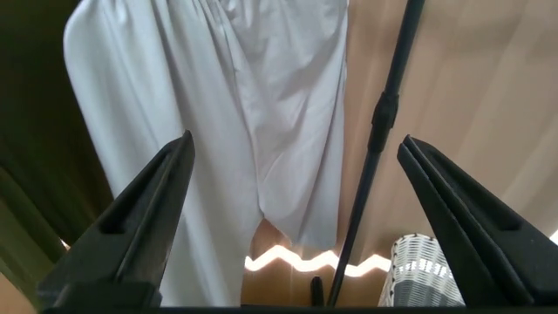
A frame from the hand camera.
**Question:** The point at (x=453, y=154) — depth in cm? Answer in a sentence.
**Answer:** From the lens, the point at (x=453, y=154) is about 78.8 cm away.

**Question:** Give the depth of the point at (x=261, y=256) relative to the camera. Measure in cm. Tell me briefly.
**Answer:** The point at (x=261, y=256) sits 104.2 cm from the camera.

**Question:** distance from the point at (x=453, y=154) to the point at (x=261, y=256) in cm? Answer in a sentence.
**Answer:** In the real scene, the point at (x=453, y=154) and the point at (x=261, y=256) are separated by 71.2 cm, point to point.

